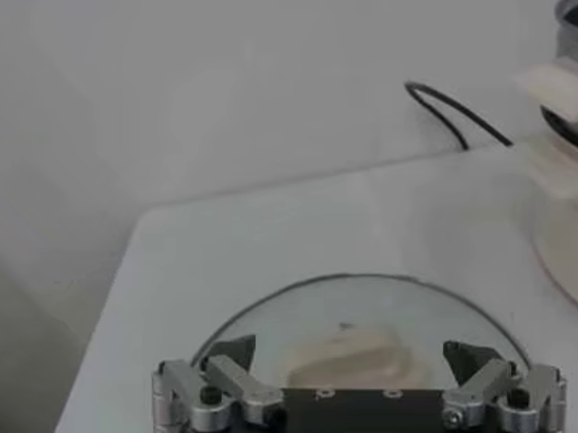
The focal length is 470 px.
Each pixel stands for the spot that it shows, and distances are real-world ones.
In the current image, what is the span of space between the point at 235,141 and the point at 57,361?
48.7 centimetres

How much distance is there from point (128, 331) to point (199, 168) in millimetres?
237

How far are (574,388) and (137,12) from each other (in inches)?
21.38

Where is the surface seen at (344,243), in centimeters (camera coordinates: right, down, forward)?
(6.0, 2.9, 49.8)

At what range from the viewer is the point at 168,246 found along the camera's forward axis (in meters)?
0.563

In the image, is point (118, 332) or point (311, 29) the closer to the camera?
point (118, 332)

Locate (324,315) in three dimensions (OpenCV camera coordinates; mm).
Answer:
(32, 88, 412)

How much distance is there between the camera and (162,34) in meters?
0.533

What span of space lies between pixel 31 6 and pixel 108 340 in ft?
1.168

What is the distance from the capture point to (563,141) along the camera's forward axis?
1.079ft

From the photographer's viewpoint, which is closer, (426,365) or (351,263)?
(426,365)

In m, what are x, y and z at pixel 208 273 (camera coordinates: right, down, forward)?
(-0.085, 0.061, 0.504)

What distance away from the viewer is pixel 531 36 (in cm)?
53.4

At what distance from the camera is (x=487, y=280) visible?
16.44 inches

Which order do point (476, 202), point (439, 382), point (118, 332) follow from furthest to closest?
point (476, 202)
point (118, 332)
point (439, 382)

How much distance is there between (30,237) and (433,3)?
0.593 metres

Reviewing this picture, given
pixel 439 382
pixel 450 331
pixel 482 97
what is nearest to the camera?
pixel 439 382

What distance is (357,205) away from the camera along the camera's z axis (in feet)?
1.818

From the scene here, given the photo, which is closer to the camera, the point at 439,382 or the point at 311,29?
the point at 439,382

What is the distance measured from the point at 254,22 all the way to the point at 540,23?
329 mm

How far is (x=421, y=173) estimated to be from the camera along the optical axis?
58.4 centimetres

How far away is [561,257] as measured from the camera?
37.4 centimetres

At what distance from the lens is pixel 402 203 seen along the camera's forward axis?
53.7 centimetres
